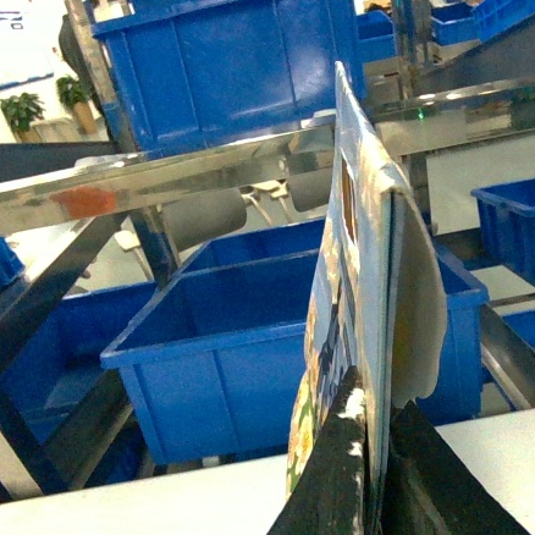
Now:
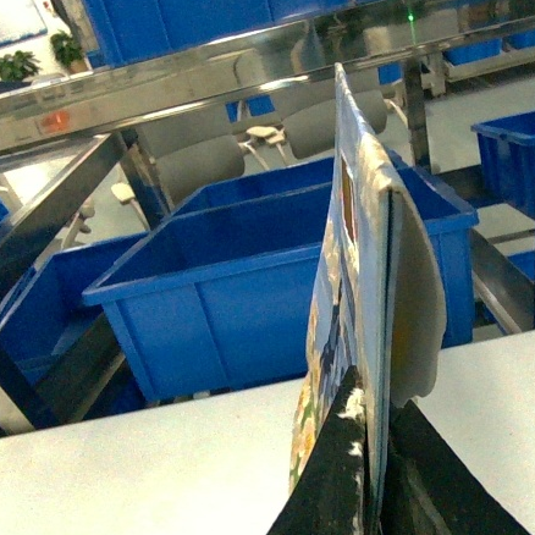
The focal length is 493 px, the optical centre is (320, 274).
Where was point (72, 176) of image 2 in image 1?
[86, 231]
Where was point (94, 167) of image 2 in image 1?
[105, 223]
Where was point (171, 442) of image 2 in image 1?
[184, 512]
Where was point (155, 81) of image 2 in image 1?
[196, 171]
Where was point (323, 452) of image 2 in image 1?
on the gripper
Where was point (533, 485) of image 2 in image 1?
out of view
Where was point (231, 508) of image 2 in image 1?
out of view
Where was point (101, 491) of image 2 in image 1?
out of view
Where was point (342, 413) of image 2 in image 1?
on the gripper
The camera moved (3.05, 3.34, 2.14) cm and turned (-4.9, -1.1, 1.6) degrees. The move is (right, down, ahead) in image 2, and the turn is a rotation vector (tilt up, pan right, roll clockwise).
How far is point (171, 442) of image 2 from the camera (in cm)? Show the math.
In image 1: (184, 512)
Lens distortion: small
With the camera's turn undone = (184, 512) rotated by (4.9, 1.1, -1.6) degrees = (205, 464)
Shift in x = 205 - 171 = 34 px
Pixels from centre = 205 - 320 = -115 px
Depth = (focal length * move right - pixels from centre * move ahead) / shift = (493 * 3.05 - (-115) * 2.14) / 34 = (1503.65 - (-246.1)) / 34 = 1749.75 / 34 = 51.5 cm
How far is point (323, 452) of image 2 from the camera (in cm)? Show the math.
In image 1: it moves with the camera, so can't triangulate
Depth ≈ 7.3 cm
